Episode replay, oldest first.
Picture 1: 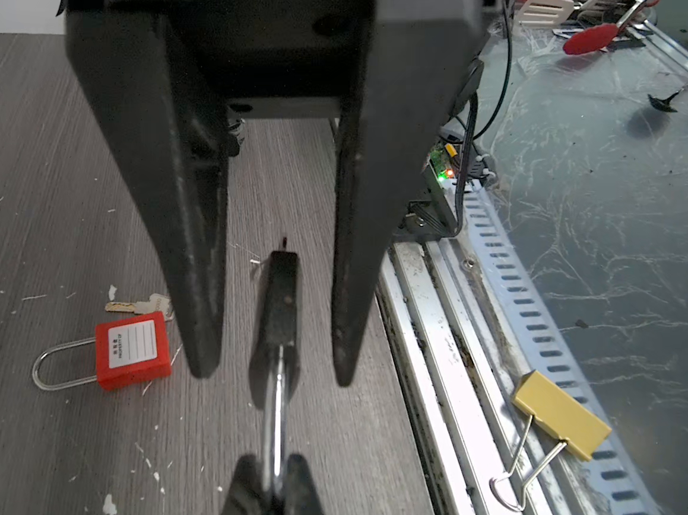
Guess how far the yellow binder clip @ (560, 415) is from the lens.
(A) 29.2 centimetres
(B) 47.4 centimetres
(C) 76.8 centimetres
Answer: (A)
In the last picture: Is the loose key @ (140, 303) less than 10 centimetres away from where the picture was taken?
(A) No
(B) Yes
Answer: (A)
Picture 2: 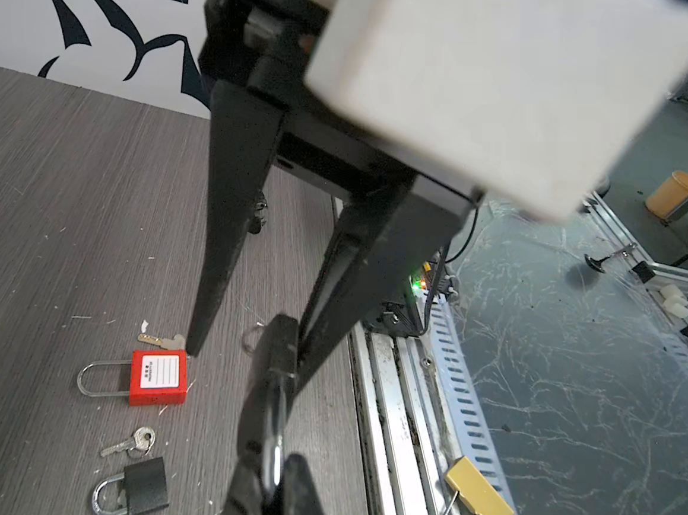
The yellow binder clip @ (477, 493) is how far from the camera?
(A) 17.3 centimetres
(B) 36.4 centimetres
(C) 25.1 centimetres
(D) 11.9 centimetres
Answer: (B)
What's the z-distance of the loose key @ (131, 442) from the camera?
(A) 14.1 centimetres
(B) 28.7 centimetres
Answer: (B)
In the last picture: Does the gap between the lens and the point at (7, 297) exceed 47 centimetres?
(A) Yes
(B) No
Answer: (B)
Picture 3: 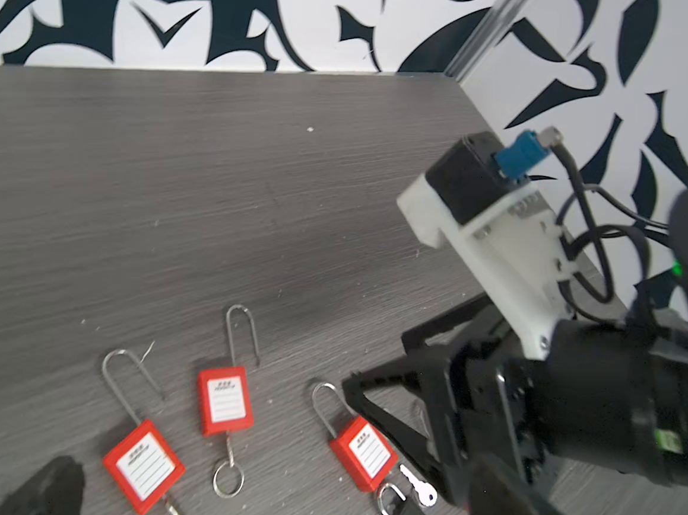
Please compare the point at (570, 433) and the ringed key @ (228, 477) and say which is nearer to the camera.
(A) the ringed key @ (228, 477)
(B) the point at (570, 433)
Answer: (B)
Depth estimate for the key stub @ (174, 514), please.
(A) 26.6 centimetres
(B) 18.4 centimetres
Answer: (A)
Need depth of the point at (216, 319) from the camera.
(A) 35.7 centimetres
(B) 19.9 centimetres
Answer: (A)
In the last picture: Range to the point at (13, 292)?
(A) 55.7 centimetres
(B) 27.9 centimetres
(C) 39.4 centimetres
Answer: (B)
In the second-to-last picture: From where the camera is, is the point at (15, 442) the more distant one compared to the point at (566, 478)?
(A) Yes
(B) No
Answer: (B)
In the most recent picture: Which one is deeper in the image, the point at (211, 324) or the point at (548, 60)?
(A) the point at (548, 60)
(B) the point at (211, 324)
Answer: (A)
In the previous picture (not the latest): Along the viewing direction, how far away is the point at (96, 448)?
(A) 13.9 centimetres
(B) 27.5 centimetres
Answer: (B)
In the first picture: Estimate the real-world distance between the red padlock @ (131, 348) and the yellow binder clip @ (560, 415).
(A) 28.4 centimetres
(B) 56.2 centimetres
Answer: (A)
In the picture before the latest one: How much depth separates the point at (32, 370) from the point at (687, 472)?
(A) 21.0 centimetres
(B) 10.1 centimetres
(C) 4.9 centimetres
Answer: (A)
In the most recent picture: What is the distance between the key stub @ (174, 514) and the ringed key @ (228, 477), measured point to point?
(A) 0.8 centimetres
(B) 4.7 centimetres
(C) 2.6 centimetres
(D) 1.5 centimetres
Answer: (B)
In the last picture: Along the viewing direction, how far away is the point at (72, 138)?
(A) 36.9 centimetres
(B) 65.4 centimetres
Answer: (A)
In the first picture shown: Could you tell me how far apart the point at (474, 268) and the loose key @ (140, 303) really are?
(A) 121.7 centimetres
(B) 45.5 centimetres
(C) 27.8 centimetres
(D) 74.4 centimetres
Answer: (C)
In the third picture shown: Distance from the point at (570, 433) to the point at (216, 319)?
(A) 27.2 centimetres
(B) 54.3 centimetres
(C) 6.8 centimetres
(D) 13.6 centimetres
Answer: (A)
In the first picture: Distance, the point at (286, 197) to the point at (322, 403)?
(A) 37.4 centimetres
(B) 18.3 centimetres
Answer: (B)
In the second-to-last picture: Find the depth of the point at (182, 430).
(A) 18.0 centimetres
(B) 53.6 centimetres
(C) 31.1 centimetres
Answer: (C)
